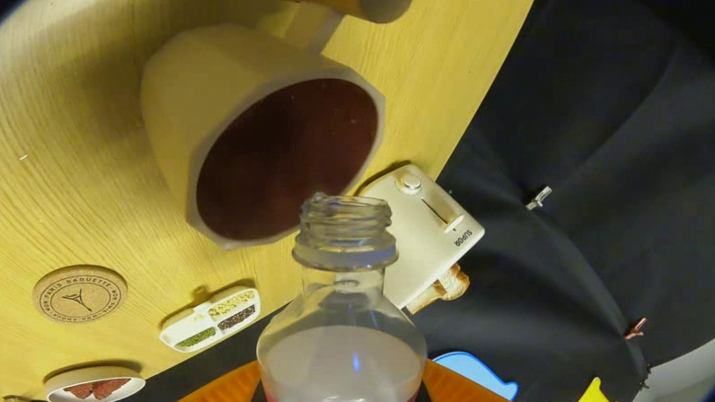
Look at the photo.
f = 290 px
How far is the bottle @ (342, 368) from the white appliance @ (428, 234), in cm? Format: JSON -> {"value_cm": 28.3}
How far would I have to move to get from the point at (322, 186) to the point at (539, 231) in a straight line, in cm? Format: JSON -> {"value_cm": 102.0}
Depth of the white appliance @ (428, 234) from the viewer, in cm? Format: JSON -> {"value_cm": 34.5}
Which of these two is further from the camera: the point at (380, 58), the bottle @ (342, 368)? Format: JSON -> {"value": "point at (380, 58)"}
